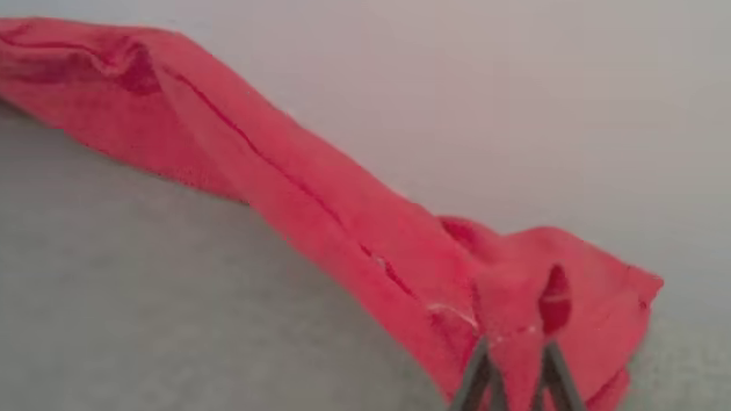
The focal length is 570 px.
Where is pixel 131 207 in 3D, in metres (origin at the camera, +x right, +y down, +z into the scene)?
(-0.089, 0.002, 0.252)

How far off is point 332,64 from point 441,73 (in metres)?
0.071

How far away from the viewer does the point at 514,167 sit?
1.075 ft

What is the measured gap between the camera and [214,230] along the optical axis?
0.240m

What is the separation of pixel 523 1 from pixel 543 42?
0.021 meters

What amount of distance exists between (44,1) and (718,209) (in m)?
0.461

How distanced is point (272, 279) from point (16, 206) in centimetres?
10.7

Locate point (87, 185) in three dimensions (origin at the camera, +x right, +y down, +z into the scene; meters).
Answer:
(-0.109, -0.007, 0.265)

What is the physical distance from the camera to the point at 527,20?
271 millimetres

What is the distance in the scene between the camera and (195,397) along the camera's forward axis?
0.564 feet

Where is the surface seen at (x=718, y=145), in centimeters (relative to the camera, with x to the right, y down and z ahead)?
(16.8, -3.0, 25.0)

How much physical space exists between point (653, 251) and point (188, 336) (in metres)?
0.248

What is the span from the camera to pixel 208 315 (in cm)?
20.0

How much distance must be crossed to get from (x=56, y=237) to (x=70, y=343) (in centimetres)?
5.7

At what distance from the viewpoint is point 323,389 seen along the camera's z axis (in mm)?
173

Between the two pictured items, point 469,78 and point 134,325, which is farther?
point 469,78

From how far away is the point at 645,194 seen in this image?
0.289 m

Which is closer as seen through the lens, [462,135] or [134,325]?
[134,325]

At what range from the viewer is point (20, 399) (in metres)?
0.174

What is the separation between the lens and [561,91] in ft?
0.925
